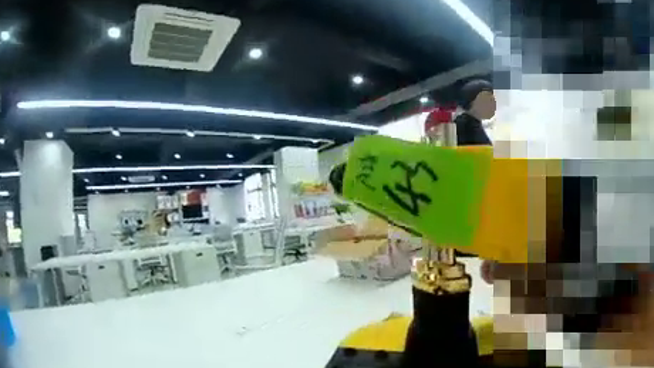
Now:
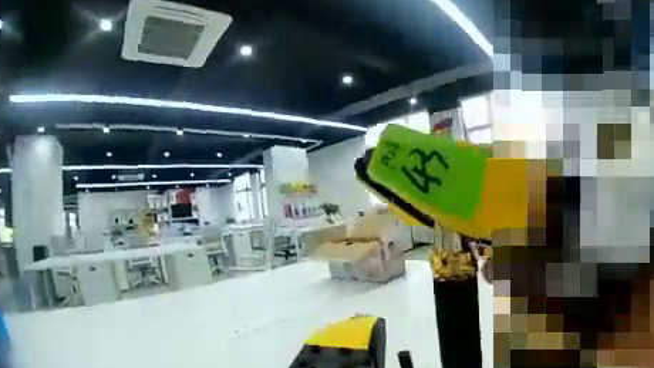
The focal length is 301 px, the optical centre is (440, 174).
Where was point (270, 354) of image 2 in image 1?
[277, 352]
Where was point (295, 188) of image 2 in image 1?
[305, 187]
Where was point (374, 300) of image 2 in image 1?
[383, 298]
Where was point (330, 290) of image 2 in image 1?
[338, 288]
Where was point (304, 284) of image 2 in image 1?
[313, 282]
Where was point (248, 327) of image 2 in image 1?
[260, 322]
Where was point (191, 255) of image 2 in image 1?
[200, 254]
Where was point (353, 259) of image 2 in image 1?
[361, 257]
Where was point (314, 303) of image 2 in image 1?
[323, 301]
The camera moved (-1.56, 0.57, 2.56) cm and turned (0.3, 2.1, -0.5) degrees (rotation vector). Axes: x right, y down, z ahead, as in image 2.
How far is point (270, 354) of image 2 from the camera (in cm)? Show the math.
In image 1: (277, 352)
Lens distortion: too large to triangulate
Estimated depth ≈ 38.4 cm
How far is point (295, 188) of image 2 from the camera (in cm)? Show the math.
In image 1: (305, 187)
Lens distortion: too large to triangulate
Estimated depth ≈ 455.0 cm
